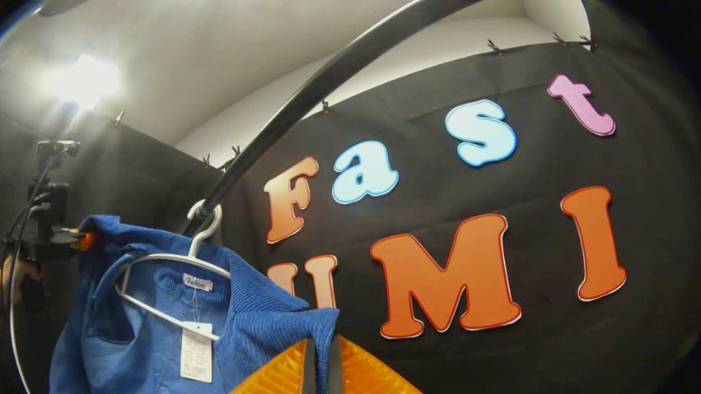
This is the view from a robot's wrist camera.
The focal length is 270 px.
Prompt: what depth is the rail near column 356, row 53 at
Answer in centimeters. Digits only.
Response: 15.3

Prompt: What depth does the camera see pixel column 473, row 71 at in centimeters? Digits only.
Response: 77.3

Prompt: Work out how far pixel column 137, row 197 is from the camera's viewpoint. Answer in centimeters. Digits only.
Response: 81.3

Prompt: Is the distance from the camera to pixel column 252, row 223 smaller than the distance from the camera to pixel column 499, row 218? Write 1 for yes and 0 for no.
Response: 0

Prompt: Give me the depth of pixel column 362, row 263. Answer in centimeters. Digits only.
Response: 71.1

